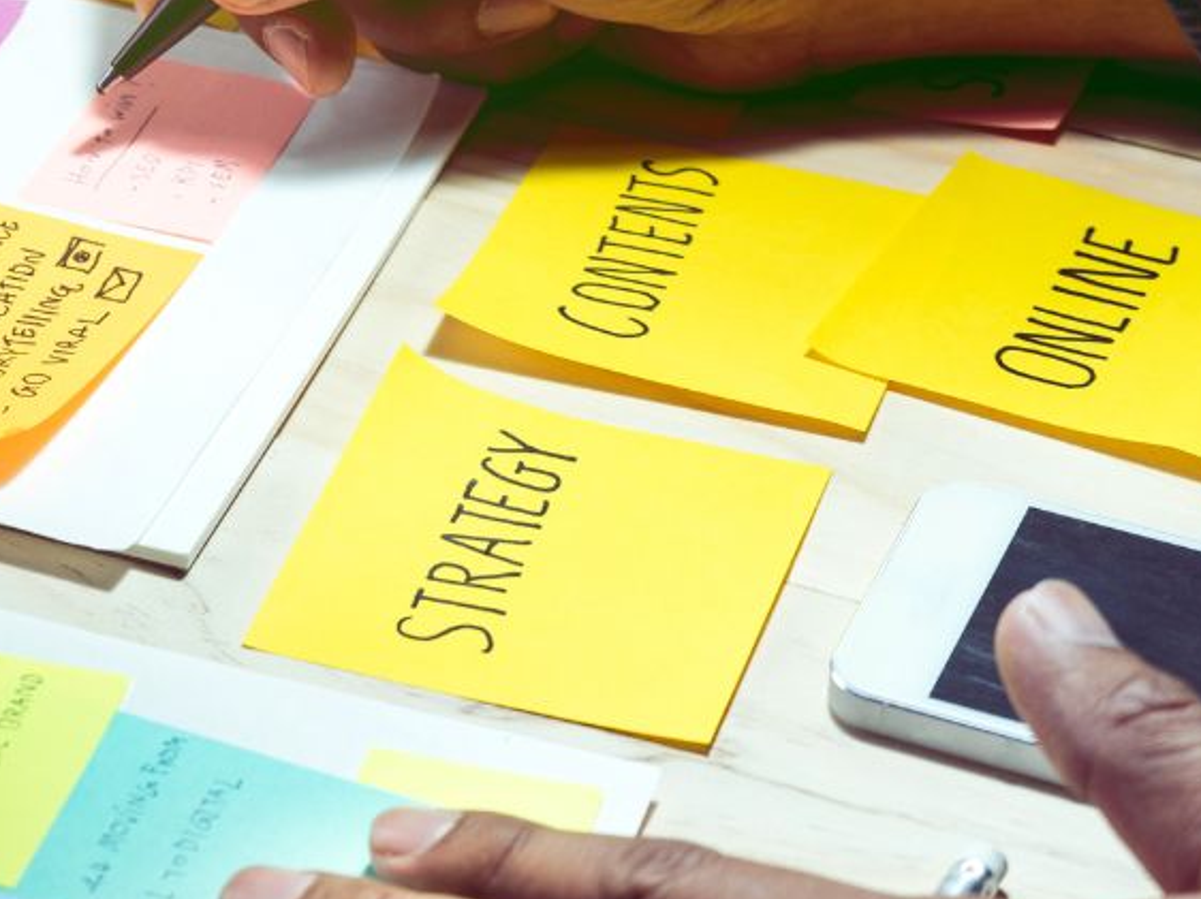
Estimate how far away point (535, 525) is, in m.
1.094
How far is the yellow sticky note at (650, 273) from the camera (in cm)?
114.9
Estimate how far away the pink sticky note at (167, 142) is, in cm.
118.5
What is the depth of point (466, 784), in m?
1.057
